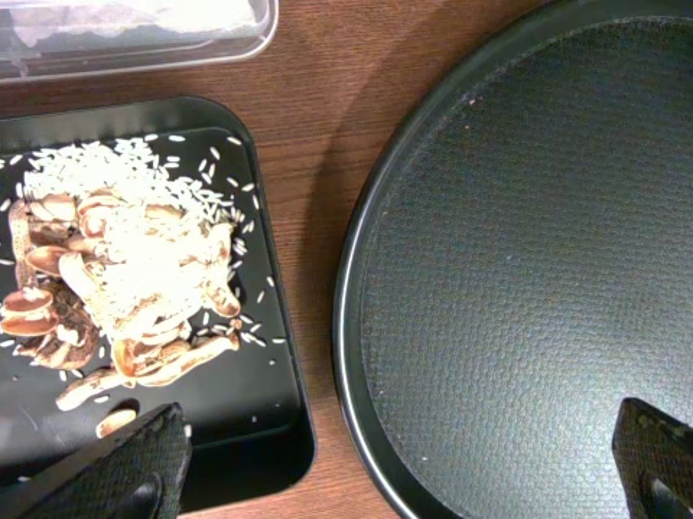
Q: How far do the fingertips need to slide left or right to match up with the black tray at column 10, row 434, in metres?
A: left: 0.202m
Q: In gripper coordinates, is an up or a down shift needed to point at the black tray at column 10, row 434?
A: down
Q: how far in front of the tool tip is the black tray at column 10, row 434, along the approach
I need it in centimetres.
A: about 10.3cm
